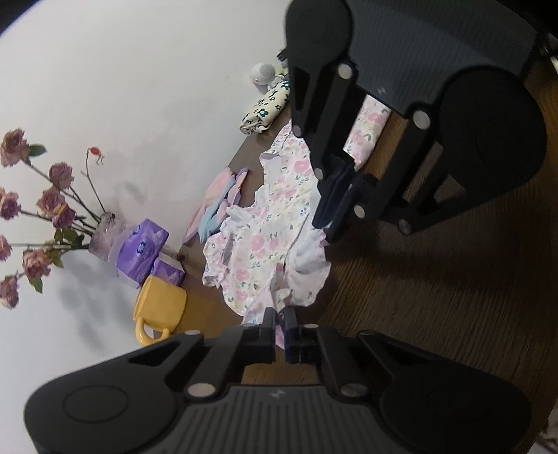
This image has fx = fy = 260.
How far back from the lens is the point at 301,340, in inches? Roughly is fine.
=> approximately 4 inches
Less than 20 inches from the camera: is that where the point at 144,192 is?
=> nope
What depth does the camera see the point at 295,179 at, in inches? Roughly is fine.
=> approximately 12 inches
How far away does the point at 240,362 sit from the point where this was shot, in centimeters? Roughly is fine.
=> approximately 9 centimeters
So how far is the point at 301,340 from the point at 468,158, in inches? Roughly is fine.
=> approximately 4 inches
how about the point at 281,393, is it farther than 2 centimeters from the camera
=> yep
